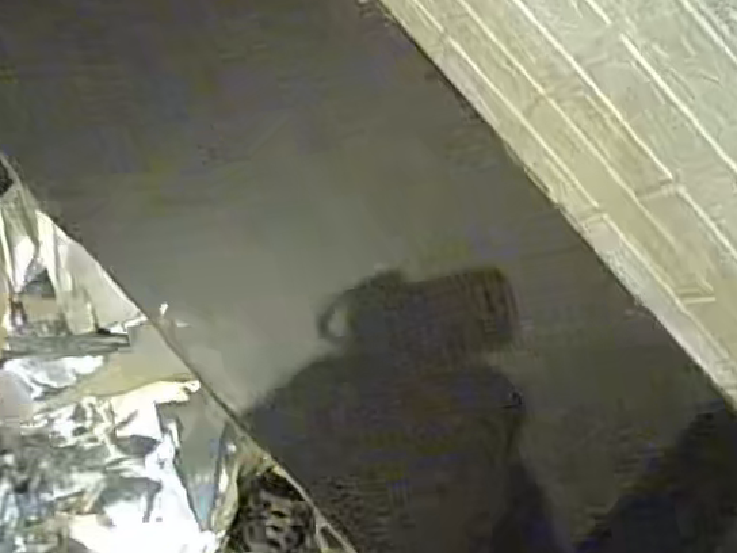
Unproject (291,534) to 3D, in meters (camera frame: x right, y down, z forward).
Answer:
(-0.101, 0.338, 1.180)

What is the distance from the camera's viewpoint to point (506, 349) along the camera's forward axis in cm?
88.4

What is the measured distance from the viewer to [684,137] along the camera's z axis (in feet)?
1.916

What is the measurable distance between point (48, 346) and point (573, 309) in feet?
2.190

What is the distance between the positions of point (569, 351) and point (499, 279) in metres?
0.100

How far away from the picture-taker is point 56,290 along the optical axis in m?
1.144

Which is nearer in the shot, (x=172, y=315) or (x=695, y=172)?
(x=695, y=172)

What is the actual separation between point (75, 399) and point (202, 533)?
0.246 meters

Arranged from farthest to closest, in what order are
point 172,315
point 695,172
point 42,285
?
point 42,285 → point 172,315 → point 695,172

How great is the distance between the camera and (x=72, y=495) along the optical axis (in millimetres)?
1191

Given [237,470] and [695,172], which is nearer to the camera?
[695,172]

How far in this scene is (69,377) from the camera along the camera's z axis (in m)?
1.179

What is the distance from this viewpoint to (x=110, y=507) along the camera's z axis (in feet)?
3.942

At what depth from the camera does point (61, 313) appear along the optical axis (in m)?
1.154

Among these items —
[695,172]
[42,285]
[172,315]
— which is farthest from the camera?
[42,285]

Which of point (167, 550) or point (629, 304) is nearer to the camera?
point (629, 304)

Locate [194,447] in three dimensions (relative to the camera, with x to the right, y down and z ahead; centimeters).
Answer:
(-23.2, 22.9, 119.9)

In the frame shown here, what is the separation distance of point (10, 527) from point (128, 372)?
9.72 inches

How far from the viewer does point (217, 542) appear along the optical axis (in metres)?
1.184

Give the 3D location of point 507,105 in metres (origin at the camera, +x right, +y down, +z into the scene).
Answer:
(0.115, -0.142, 0.777)

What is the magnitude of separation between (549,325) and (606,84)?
0.317 m

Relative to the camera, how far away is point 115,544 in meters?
1.198

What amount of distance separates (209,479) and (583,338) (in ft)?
1.838
